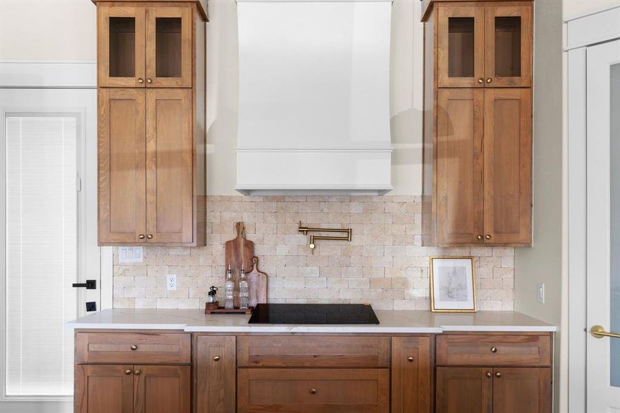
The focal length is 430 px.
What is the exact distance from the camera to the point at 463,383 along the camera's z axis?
2215 mm

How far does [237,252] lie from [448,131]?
4.76 feet

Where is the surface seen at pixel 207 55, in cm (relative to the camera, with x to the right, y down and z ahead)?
(-65, -96, 273)

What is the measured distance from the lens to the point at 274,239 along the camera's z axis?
2709 mm

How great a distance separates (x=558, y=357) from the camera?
7.21 feet

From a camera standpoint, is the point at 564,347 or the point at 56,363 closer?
the point at 564,347

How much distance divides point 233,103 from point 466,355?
1989mm

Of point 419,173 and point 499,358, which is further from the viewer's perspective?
point 419,173

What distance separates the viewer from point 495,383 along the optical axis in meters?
2.22

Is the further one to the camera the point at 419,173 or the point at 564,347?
the point at 419,173

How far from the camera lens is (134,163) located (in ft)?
8.01

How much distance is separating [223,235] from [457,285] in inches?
58.9

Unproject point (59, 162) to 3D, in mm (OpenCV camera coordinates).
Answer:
(-1589, -282, 2725)

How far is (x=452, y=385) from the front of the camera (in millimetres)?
2217

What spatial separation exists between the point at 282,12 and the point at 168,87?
2.52 ft

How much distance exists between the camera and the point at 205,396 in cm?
221

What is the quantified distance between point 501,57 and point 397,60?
623 millimetres

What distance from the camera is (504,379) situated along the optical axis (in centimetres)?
222

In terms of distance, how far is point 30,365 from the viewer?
2.70 m

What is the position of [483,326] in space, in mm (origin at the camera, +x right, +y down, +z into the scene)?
(903, 624, 2229)

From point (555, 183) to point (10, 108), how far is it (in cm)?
323
